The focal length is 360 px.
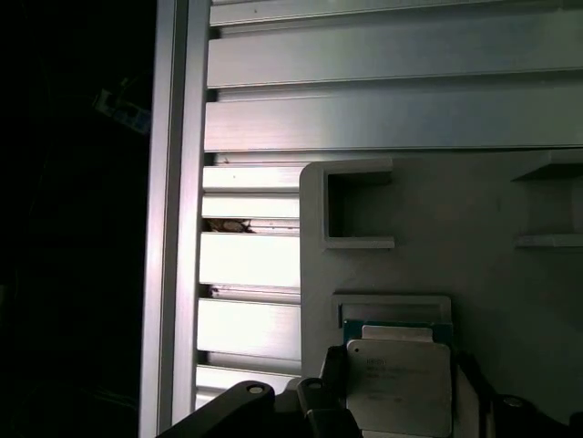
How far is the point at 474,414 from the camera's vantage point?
104 millimetres

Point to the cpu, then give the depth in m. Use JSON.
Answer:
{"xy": [397, 383], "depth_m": 0.127}

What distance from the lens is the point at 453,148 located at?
18.5 centimetres

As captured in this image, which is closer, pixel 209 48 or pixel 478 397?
pixel 478 397

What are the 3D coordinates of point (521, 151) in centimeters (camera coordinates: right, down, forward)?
(10.9, -3.5, 16.7)

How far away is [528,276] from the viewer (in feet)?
0.539

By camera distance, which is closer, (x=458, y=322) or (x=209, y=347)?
(x=458, y=322)

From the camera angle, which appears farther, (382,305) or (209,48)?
(209,48)

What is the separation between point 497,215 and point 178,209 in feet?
0.565

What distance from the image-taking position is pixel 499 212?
169mm

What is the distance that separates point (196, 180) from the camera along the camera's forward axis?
215mm

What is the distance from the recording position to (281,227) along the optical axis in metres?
0.207

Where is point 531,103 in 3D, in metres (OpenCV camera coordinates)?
(0.118, -0.060, 0.174)

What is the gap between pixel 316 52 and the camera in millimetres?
206

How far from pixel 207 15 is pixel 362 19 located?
9.3 cm

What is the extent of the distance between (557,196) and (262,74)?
16.7 cm

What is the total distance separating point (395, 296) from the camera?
0.172 m

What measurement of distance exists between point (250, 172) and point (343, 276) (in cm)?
8.2
